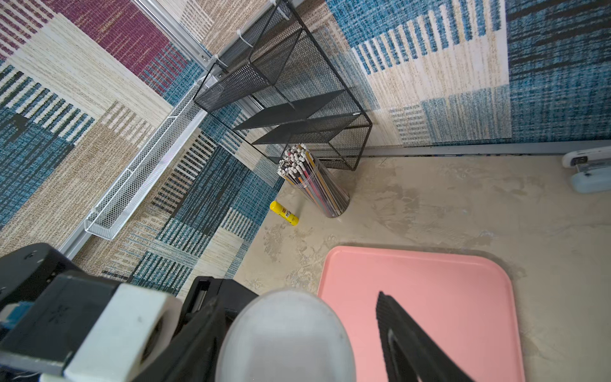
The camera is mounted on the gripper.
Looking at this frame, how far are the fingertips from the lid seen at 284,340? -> approx. 13 millimetres
